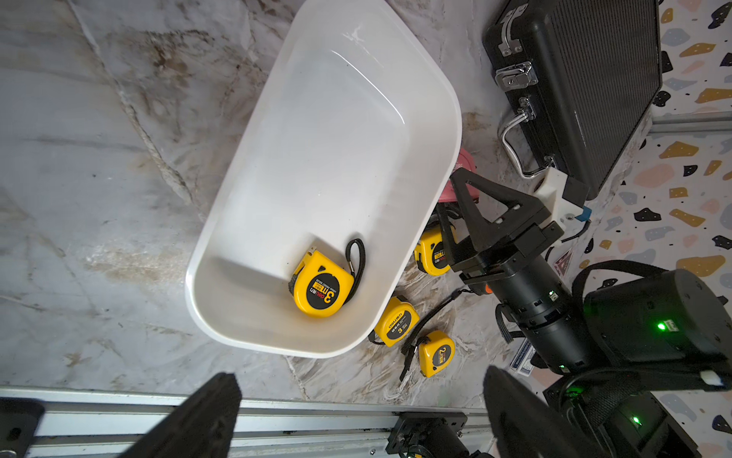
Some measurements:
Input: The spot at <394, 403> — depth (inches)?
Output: Roughly 16.1 in from the viewpoint.
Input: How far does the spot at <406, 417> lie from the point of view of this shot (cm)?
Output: I'd say 42.0 cm.
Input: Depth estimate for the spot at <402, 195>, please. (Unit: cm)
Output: Depth: 27.3 cm.
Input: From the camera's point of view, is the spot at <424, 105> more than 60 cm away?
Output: no
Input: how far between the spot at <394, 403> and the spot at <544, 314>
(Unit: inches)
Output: Best guess: 11.0 in.
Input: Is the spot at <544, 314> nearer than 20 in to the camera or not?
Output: yes
